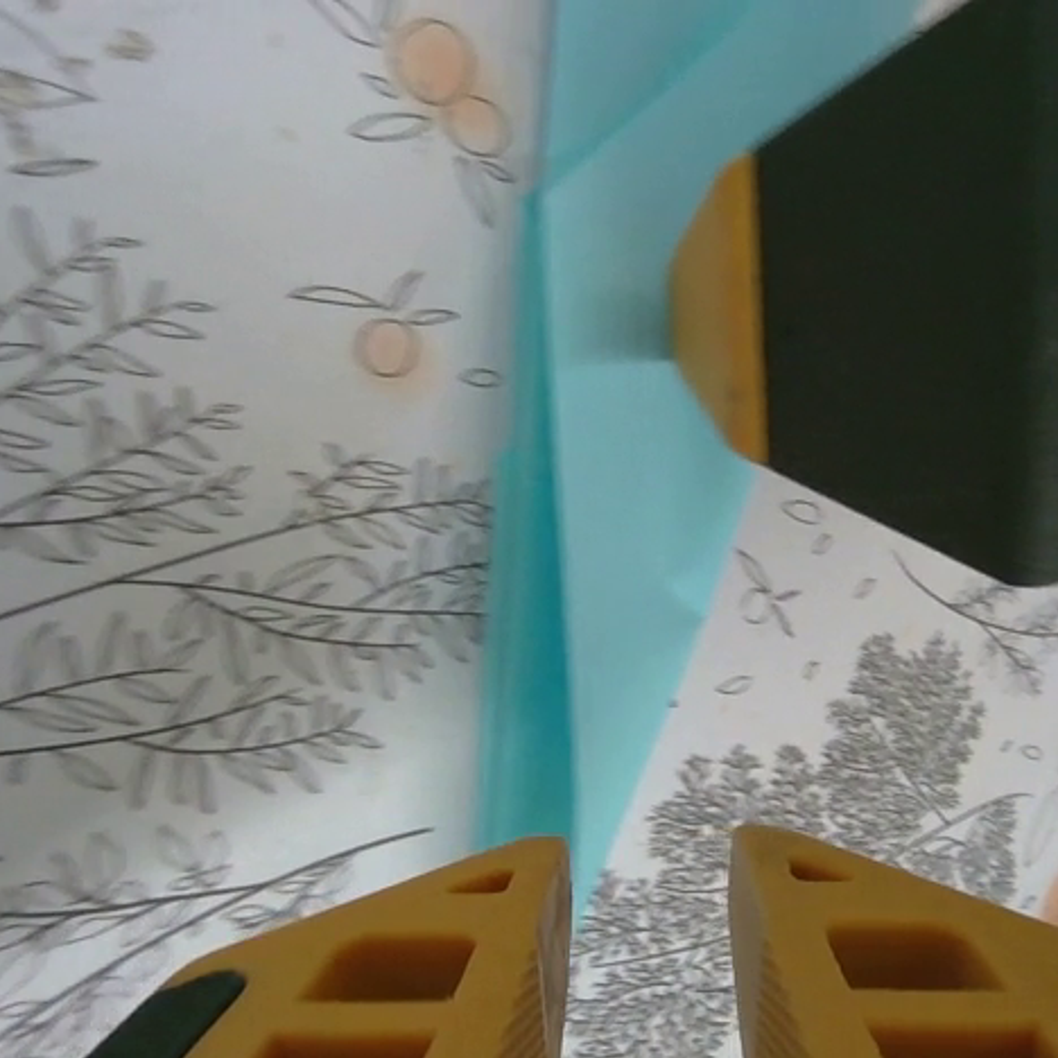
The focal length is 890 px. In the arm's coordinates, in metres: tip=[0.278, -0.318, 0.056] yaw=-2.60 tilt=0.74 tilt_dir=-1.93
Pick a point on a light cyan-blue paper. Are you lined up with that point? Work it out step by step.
Light cyan-blue paper: at (620, 484)
Where the gripper would land if lowered vertically: (466, 777)
Offset right in the image ~ 0.029 m
Offset up in the image ~ 0.044 m
Image right, in the arm's axes = (cos(yaw), sin(yaw)) = (cos(-2.60), sin(-2.60)) = (-0.857, -0.516)
Image up, in the arm's axes = (-sin(yaw), cos(yaw)) = (0.516, -0.857)
Move = offset right * image right + offset up * image up = 0.029 * (-0.857, -0.516) + 0.044 * (0.516, -0.857) = (-0.002, -0.053) m
New position = tip + move = (0.278, -0.318) + (-0.002, -0.053) = (0.276, -0.371) m
Length of the move = sqrt((-0.002)**2 + (-0.053)**2) = 0.053 m
Lined up (within 0.02 m)? 0.053 >= 0.02, so no
